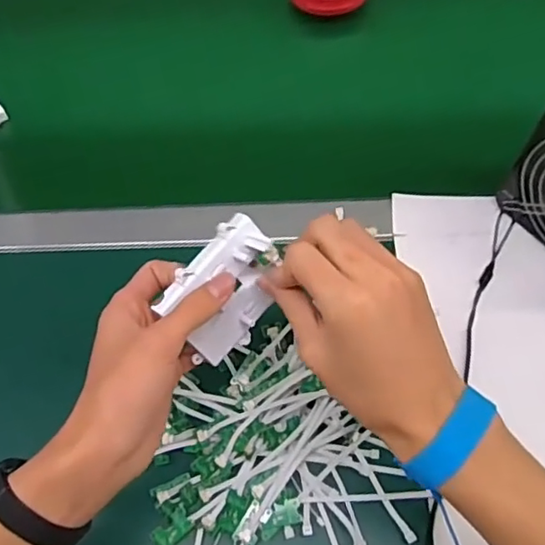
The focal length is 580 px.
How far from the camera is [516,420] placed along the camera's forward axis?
44.8cm

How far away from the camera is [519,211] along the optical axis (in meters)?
0.521

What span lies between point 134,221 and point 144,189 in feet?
0.510

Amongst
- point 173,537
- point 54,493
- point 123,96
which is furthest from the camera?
point 123,96

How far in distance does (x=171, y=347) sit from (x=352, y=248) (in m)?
0.110

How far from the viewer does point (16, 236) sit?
0.543 meters

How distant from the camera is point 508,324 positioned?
1.580 feet

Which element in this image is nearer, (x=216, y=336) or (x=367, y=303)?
(x=367, y=303)

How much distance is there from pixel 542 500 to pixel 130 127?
579 mm

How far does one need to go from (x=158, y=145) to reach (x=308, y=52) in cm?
21.7

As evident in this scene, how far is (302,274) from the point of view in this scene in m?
0.313

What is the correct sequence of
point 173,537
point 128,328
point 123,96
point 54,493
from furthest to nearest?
point 123,96 > point 173,537 > point 128,328 > point 54,493

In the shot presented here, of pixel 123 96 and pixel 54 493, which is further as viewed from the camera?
pixel 123 96

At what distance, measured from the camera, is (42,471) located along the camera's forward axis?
28.9 cm

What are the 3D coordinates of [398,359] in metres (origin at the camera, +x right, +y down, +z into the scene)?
(0.063, 0.046, 0.304)

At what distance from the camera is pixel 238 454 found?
1.370 feet

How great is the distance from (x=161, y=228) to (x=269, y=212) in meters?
0.114

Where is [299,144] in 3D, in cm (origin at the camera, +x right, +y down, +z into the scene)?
(3.0, -16.1, 75.4)

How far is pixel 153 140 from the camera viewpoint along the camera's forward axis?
71.1 cm

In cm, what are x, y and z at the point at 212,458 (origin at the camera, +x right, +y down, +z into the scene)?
(-4.6, 13.8, 41.7)

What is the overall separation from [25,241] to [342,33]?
458mm

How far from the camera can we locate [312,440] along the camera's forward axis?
0.428 metres

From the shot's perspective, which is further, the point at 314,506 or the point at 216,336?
the point at 314,506
